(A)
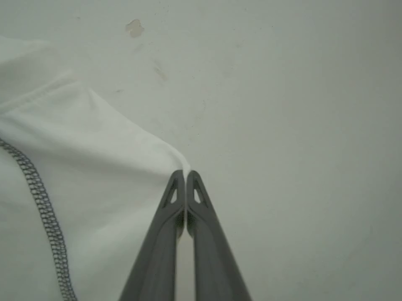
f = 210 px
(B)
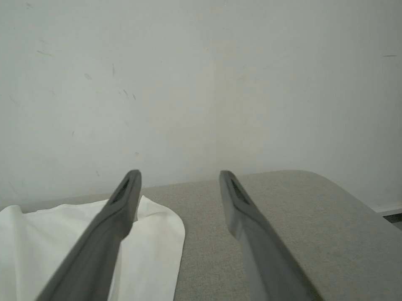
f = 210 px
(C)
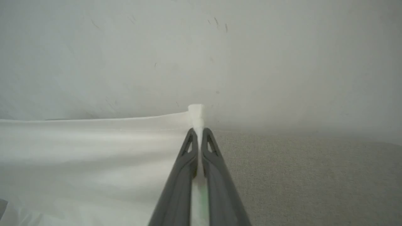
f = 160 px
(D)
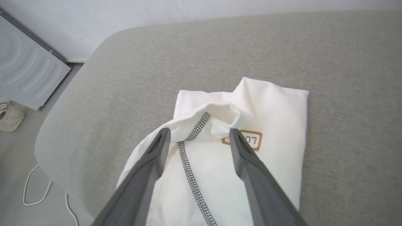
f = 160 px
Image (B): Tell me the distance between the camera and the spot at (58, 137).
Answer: 499 mm
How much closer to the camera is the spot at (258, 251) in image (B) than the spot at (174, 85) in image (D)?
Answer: 213 mm
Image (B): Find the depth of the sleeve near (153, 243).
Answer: 293 mm
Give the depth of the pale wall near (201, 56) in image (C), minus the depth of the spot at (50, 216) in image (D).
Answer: -596 mm
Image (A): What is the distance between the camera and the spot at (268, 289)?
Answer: 233 mm
